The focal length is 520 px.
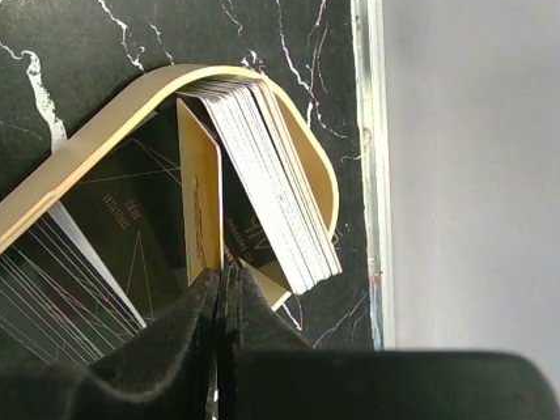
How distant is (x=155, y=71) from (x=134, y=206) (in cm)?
5.1

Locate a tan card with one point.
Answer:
(199, 179)

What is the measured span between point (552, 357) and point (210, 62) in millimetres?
230

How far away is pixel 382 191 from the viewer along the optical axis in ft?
0.999

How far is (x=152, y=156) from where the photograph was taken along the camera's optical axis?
195 mm

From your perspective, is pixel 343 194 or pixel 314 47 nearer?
pixel 314 47

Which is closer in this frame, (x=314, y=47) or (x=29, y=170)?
(x=29, y=170)

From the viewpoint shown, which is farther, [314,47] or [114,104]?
[314,47]

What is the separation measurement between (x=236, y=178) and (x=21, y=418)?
0.140 metres

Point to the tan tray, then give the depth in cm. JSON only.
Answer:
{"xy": [54, 177], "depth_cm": 16.5}

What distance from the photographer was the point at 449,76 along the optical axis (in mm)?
273

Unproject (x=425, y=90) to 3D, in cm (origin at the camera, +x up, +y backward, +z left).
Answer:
(6.5, -28.9, -8.0)

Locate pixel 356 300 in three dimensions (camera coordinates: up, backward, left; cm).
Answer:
(-5.4, -30.9, -4.5)

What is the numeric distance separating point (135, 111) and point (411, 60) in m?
0.179

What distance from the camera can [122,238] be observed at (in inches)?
7.56

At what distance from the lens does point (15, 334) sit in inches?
7.14

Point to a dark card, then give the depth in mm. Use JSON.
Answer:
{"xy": [41, 284], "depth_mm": 179}

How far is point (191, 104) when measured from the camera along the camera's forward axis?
16.9 centimetres

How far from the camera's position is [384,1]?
0.939ft

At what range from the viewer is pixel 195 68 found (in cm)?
17.3
